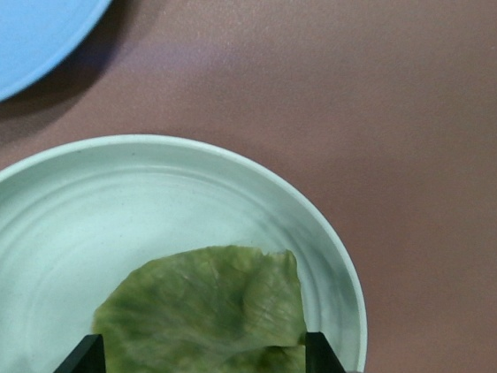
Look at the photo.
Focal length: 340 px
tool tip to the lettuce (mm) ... 16
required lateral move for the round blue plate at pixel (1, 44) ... left
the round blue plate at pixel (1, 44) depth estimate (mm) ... 128
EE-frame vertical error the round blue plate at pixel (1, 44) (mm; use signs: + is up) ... +127
